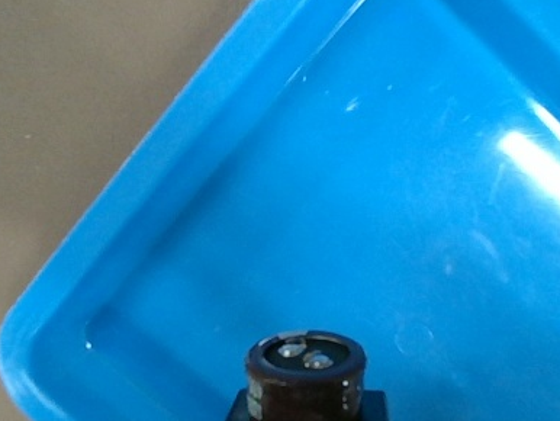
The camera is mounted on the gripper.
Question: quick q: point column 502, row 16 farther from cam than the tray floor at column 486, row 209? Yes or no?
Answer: No.

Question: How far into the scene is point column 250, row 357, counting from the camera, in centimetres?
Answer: About 13.7 cm.

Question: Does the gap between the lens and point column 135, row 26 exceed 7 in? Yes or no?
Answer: Yes.

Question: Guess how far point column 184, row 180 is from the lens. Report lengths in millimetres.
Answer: About 220 mm.

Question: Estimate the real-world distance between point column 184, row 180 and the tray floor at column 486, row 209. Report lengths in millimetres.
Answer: About 120 mm.

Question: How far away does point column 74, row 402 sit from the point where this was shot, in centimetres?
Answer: About 24.9 cm.

